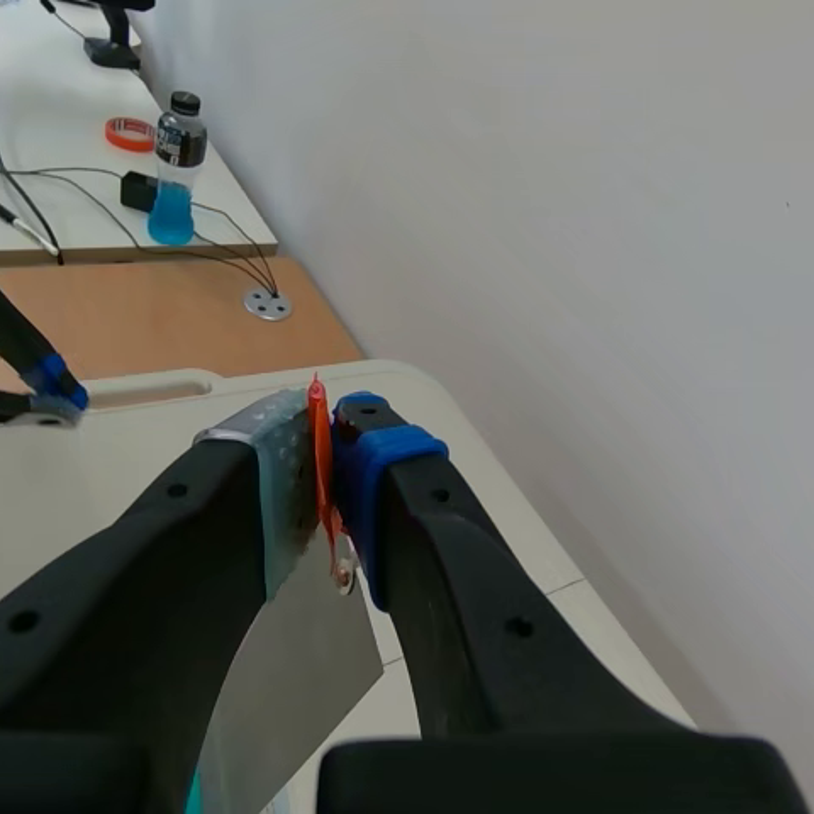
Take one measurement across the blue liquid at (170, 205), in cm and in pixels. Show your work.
Actual size ≈ 9.0 cm
Opposite edges: (170, 183), (170, 245)
Apparent size = 245 − 183 = 62 px
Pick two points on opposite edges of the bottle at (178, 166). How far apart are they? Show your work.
Actual size ≈ 22.6 cm
Opposite edges: (170, 245), (186, 91)
Apparent size = √((186 − 170)² + (245 − 91)²) = 155 px
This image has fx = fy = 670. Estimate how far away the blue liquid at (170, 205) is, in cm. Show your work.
Depth = focal length × actual size ÷ apparent size = 670 × 9.0 ÷ 62 = 97.3 cm
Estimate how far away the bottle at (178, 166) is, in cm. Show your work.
Depth = focal length × actual size ÷ apparent size = 670 × 22.6 ÷ 155 = 97.7 cm
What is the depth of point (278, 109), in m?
1.08
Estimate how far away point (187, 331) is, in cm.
90.5
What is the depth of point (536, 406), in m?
0.74
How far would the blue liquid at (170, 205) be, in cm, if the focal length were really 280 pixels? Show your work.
Depth = focal length × actual size ÷ apparent size = 280 × 9.0 ÷ 62 = 40.6 cm
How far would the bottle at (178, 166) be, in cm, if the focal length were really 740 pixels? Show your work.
Depth = focal length × actual size ÷ apparent size = 740 × 22.6 ÷ 155 = 107.9 cm
